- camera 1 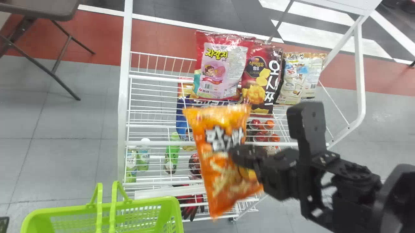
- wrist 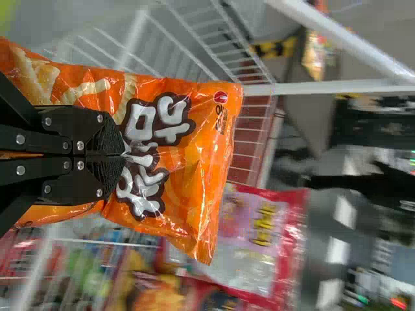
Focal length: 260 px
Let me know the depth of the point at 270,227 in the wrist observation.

364mm

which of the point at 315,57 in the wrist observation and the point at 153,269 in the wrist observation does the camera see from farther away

the point at 315,57 in the wrist observation

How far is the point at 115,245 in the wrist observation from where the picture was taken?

377mm

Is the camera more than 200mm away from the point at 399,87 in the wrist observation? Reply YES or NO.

YES

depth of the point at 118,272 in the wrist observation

373mm

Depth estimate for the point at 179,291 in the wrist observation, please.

361mm

